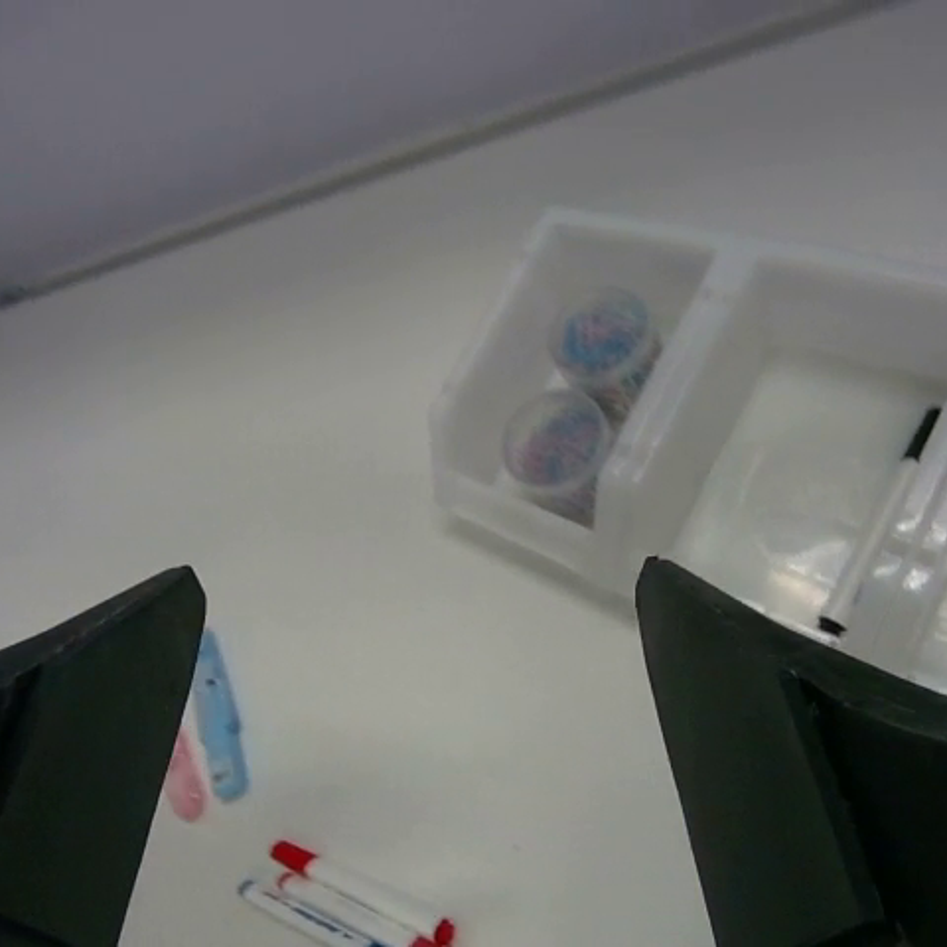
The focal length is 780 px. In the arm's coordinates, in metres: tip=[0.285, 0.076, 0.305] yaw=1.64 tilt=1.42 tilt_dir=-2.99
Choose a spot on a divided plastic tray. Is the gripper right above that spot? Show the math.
Divided plastic tray: at (807, 356)
Where the gripper would land: (722, 781)
Error right in the picture ≈ 0.084 m
Error up in the picture ≈ 0.202 m
Picture right, in the arm's axes = (cos(yaw), sin(yaw)) = (cos(1.64), sin(1.64)) = (-0.069, 0.998)
Picture up, in the arm's axes = (-sin(yaw), cos(yaw)) = (-0.998, -0.069)
Move = error right × picture right + error up × picture up = 0.084 × (-0.069, 0.998) + 0.202 × (-0.998, -0.069) = (-0.207, 0.070) m
Goal = tip + move = (0.285, 0.076) + (-0.207, 0.070) = (0.078, 0.146) m
Distance to move = √((-0.207)² + 0.070²) = 0.219 m
Lined up (within 0.02 m)? 0.219 ≥ 0.02, so no
